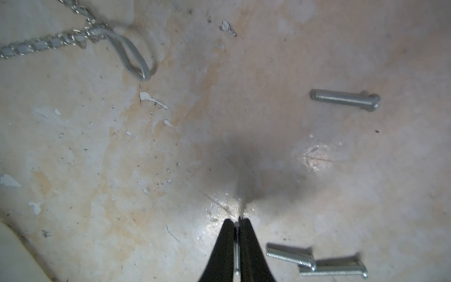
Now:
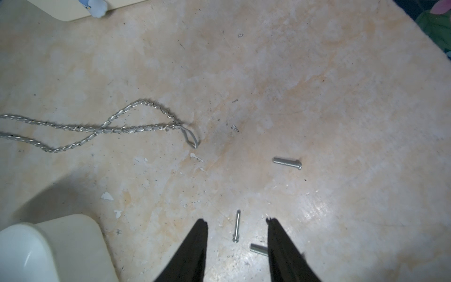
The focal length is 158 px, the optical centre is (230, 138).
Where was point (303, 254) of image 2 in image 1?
[358, 256]
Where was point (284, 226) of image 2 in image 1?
[326, 215]
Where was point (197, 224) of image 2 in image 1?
on the gripper
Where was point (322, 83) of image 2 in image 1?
out of view
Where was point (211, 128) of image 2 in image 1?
[177, 33]
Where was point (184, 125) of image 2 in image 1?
[117, 31]
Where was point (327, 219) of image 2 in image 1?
[410, 200]
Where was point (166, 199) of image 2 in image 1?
[110, 180]
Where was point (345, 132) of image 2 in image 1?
out of view
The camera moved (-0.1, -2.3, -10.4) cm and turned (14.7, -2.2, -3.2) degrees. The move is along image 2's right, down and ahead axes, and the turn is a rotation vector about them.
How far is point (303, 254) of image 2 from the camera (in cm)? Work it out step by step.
In image 1: (358, 256)
Lens distortion: small, but non-square pixels can throw off triangulation
Depth ≈ 18.6 cm
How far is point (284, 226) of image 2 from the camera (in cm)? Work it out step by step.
In image 1: (326, 215)
Lens distortion: small, but non-square pixels can throw off triangulation
Depth ≈ 19.2 cm
